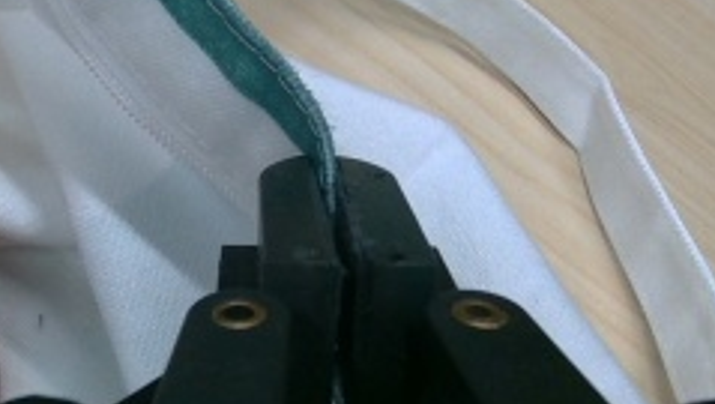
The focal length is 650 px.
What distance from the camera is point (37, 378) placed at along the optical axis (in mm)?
159

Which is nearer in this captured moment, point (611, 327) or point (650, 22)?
point (611, 327)

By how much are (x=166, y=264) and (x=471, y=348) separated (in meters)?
0.101

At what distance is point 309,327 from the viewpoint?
0.078 metres

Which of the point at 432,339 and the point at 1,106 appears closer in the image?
the point at 432,339

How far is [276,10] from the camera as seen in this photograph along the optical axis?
223 millimetres

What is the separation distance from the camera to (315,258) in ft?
0.249

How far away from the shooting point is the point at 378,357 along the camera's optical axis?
0.079 meters

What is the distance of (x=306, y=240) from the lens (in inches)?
3.12

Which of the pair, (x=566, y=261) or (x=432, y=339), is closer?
(x=432, y=339)

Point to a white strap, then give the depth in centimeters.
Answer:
(534, 64), 24.0 centimeters

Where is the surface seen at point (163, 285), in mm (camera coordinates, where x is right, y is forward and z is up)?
(-46, 150, -20)

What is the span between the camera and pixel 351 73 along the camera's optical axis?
224mm

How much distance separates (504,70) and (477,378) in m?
0.195

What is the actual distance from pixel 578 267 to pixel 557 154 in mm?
41

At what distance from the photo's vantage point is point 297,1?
0.744 ft

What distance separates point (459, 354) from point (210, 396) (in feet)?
0.081

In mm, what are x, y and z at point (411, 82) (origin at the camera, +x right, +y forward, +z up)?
(18, 231, 42)
